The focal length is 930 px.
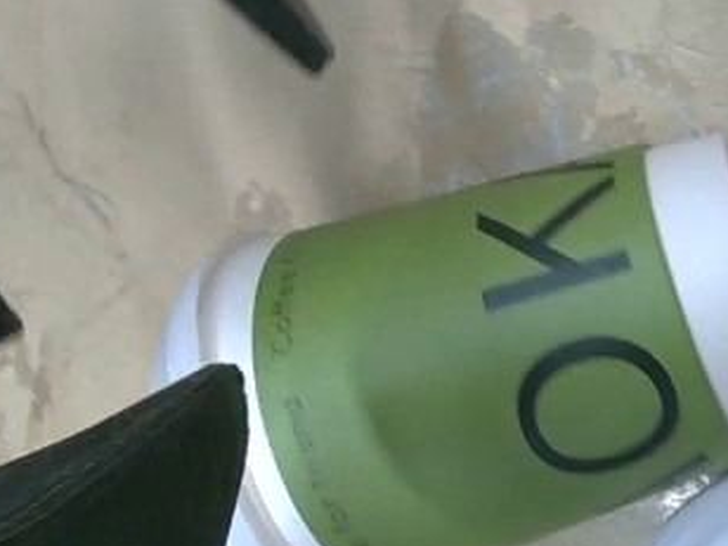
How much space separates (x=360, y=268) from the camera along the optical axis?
18.0 centimetres

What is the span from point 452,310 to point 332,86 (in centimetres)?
12.2

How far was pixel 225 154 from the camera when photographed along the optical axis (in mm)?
295

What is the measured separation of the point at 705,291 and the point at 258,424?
0.085 metres

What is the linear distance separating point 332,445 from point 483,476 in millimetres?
28

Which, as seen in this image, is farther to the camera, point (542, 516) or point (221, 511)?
point (542, 516)

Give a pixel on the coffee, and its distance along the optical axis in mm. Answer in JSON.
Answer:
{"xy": [476, 365], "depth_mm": 165}

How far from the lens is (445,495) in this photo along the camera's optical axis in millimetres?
171

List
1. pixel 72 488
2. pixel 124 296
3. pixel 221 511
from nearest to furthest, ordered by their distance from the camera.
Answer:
pixel 72 488 → pixel 221 511 → pixel 124 296

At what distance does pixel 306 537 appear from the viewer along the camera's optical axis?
180 mm

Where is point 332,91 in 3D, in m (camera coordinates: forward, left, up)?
(0.271, 0.008, 0.052)

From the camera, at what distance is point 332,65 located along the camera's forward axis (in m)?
0.271

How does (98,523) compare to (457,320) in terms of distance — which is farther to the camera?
(457,320)

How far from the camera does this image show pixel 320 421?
174 mm

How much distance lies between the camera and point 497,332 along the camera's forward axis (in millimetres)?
164

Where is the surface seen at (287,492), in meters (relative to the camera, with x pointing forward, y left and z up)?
(0.178, 0.014, -0.041)

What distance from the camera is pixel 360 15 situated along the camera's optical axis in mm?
265

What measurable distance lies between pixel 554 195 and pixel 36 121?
0.757ft
